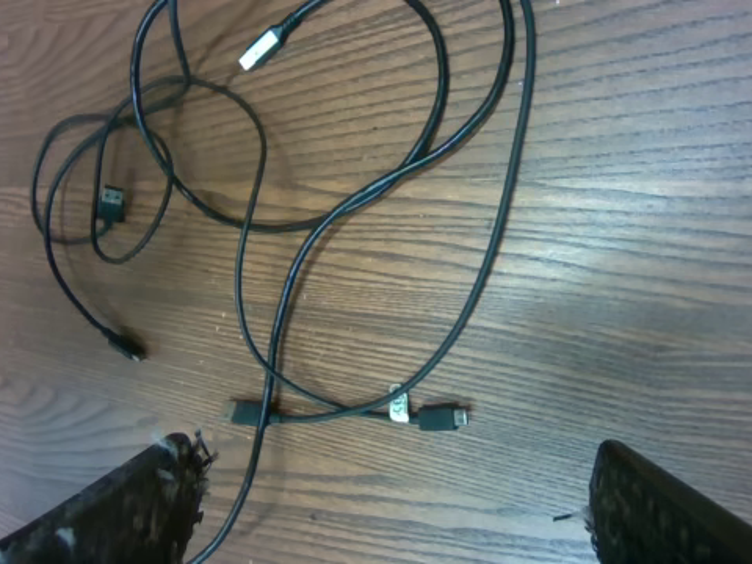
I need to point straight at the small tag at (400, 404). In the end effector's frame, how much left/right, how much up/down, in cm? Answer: It's 0.3cm to the left and 10.6cm down.
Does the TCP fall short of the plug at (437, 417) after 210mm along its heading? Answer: no
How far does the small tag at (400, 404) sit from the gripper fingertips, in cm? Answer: Approximately 18.6cm.
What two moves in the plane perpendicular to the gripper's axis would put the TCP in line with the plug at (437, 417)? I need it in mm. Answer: Move 17mm to the right and 104mm down.
